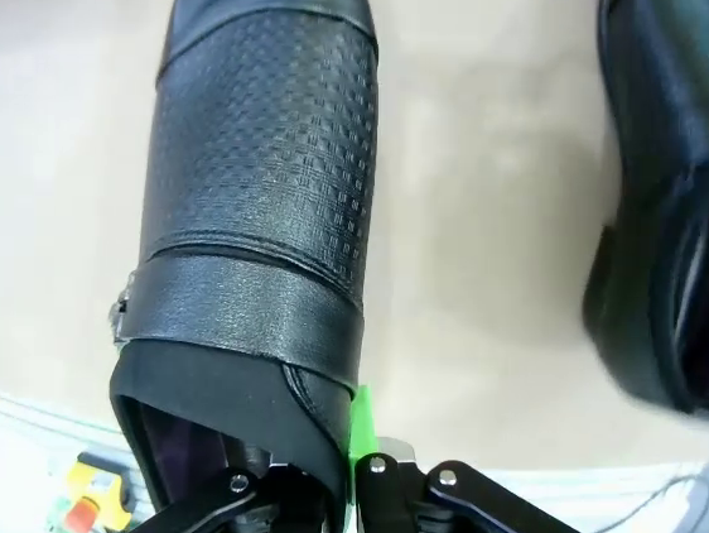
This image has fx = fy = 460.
(1) Find the depth of pixel (631, 82). Use mm.
Solution: 171 millimeters
(2) Pixel (133, 413) is how far from the camera? Use mm.
Solution: 111 millimeters
(3) What's the camera depth reading for pixel (404, 120)? Use mm.
Solution: 217 millimeters
